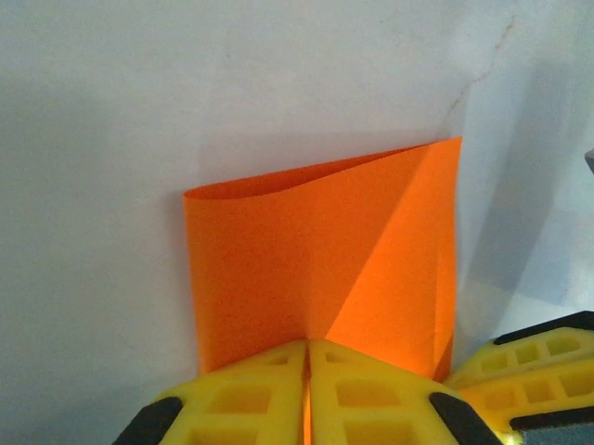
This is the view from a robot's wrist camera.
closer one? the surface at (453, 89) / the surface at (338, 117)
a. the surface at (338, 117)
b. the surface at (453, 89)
a
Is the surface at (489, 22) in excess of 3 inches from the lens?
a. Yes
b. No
a
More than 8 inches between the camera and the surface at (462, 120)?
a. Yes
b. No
b
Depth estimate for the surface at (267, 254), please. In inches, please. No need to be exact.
3 inches.
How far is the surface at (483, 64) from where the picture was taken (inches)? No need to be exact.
5 inches.
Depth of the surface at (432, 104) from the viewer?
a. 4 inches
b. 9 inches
a
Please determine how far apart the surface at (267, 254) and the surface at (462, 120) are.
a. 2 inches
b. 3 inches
b
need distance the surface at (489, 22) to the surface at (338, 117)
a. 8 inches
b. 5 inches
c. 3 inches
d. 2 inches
c
